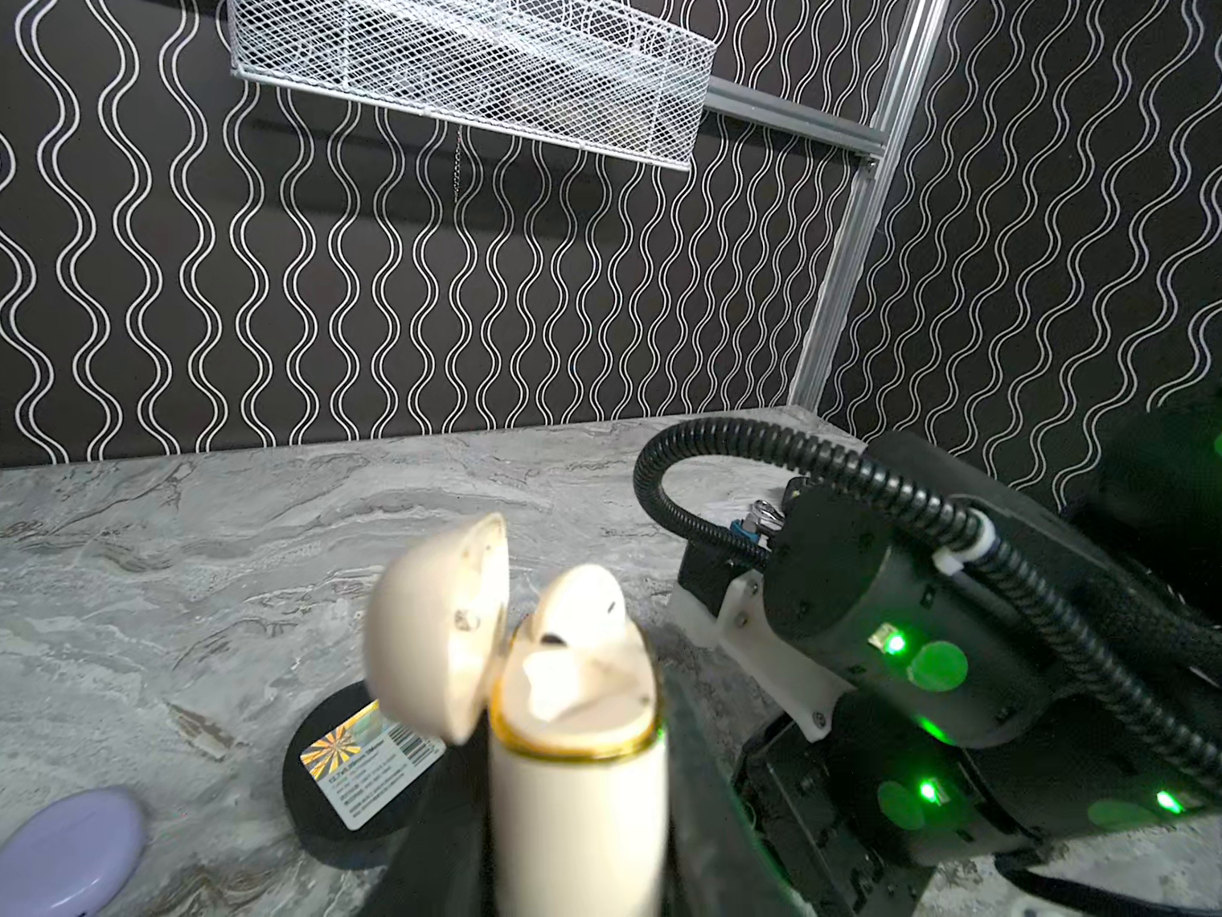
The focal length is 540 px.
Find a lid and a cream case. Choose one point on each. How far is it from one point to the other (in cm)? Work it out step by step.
Lid: at (440, 628), depth: about 7.0 cm
Cream case: at (579, 805), depth: about 5.9 cm
Offset in the image plane: about 2.3 cm
Depth offset = 7.0 - 5.9 = 1.1 cm
Straight-line distance = sqrt(offset in the image plane^2 + depth offset^2) = sqrt(2.3^2 + 1.1^2) = 2.5 cm
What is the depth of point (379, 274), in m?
0.571
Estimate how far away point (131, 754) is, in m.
0.270
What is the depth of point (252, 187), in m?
0.489
